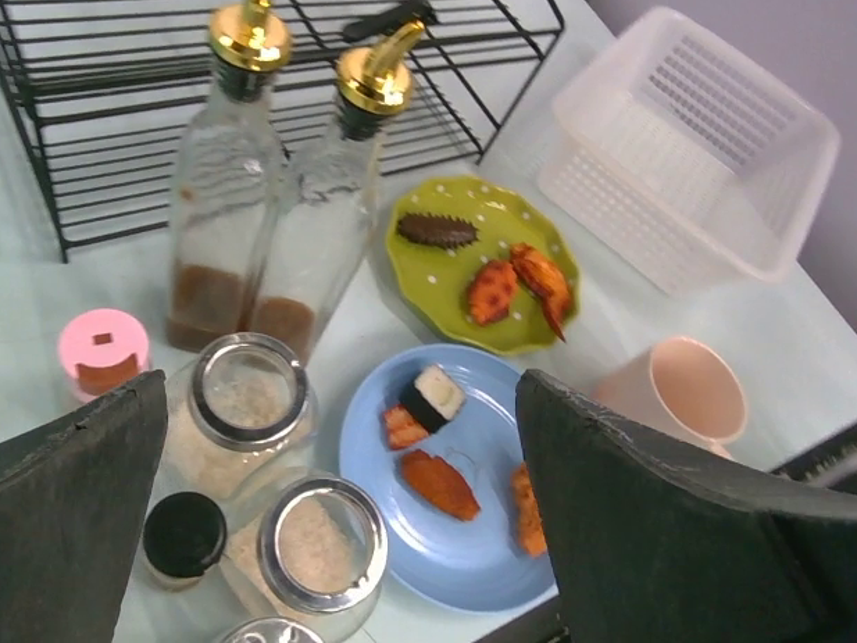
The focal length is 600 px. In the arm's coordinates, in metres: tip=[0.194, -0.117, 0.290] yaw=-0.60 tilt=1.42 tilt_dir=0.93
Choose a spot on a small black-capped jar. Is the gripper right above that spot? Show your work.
Small black-capped jar: at (185, 531)
Spot straight below the gripper: (245, 536)
Gap right in the image ~ -0.032 m
Gap up in the image ~ -0.003 m
Image right, in the arm's axes = (cos(yaw), sin(yaw)) = (cos(-0.60), sin(-0.60)) = (0.825, -0.565)
Image up, in the arm's axes = (-sin(yaw), cos(yaw)) = (0.565, 0.825)
Move = gap right * image right + gap up * image up = -0.032 * (0.825, -0.565) + (-0.003) * (0.565, 0.825) = (-0.028, 0.016) m
New position = tip + move = (0.194, -0.117) + (-0.028, 0.016) = (0.166, -0.101) m
Distance to move = sqrt((-0.028)**2 + 0.016**2) = 0.032 m
Lined up (within 0.02 m)? 0.032 >= 0.02, so no
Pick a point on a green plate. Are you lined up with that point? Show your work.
Green plate: at (435, 271)
Spot straight below the gripper: (245, 536)
Gap right in the image ~ 0.158 m
Gap up in the image ~ 0.250 m
Image right, in the arm's axes = (cos(yaw), sin(yaw)) = (cos(-0.60), sin(-0.60)) = (0.825, -0.565)
Image up, in the arm's axes = (-sin(yaw), cos(yaw)) = (0.565, 0.825)
Move = gap right * image right + gap up * image up = 0.158 * (0.825, -0.565) + 0.250 * (0.565, 0.825) = (0.272, 0.117) m
New position = tip + move = (0.194, -0.117) + (0.272, 0.117) = (0.466, 0.000) m
Distance to move = sqrt(0.272**2 + 0.117**2) = 0.296 m
Lined up (within 0.02 m)? 0.296 >= 0.02, so no
